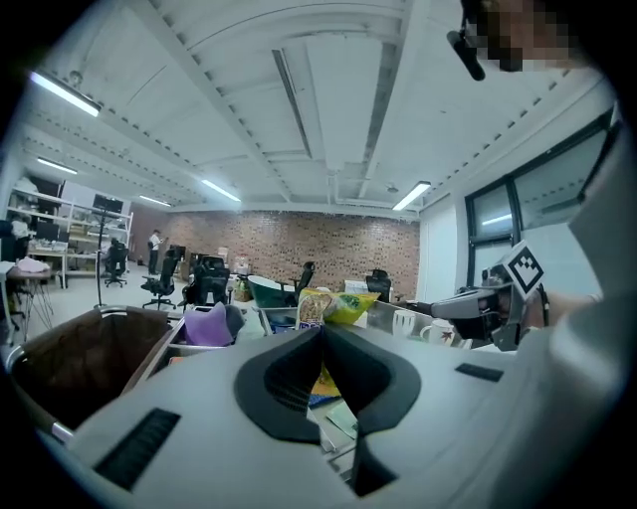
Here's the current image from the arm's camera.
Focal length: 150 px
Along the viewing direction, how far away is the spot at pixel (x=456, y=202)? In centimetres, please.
About 216.1 cm
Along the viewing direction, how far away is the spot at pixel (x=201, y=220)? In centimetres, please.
About 396.8 cm
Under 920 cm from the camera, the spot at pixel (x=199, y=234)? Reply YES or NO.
YES
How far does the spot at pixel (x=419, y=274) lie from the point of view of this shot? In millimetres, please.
About 3430 mm
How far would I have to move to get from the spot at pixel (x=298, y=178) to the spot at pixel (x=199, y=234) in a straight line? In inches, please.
About 140.7 in
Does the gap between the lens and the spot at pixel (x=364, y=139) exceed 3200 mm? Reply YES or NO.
NO
